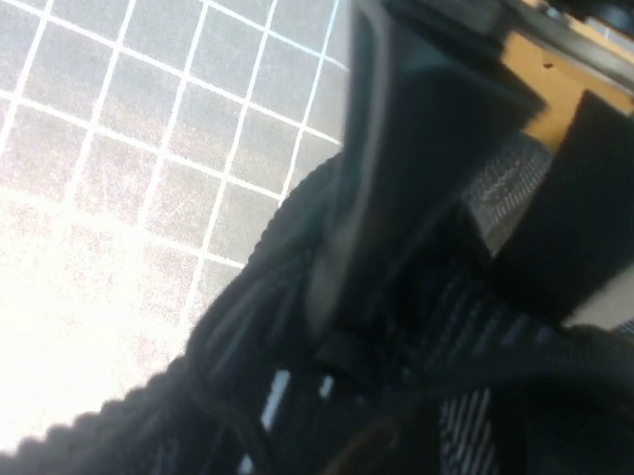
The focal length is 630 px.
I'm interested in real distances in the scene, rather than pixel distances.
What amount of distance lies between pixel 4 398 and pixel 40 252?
0.076m

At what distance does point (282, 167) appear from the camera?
0.397m

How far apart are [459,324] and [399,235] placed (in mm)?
18

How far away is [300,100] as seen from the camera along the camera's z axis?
0.405 m

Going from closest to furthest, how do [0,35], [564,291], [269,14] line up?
[564,291] → [0,35] → [269,14]

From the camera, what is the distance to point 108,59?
1.158 ft

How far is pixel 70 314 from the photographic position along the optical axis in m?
0.335

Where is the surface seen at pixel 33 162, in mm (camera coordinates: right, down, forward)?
(-148, -39, 332)

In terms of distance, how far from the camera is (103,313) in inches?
13.49

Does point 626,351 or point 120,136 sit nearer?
point 626,351

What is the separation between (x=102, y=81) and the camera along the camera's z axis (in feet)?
1.150

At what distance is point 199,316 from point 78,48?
0.162 m

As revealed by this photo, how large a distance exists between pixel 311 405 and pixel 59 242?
26.8cm

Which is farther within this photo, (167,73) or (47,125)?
(167,73)

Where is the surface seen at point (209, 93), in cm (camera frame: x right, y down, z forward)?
(-6.4, -8.6, 37.8)

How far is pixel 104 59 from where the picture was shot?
1.155ft

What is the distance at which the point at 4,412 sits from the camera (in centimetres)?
31.8

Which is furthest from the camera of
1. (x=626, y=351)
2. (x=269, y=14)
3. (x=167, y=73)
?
(x=269, y=14)

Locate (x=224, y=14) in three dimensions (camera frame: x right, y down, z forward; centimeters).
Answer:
(-5.6, -13.5, 38.6)

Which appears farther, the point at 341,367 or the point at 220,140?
the point at 220,140

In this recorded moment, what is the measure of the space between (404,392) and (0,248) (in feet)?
0.925

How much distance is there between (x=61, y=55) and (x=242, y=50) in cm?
10.4

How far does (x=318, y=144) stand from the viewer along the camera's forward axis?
1.342 ft
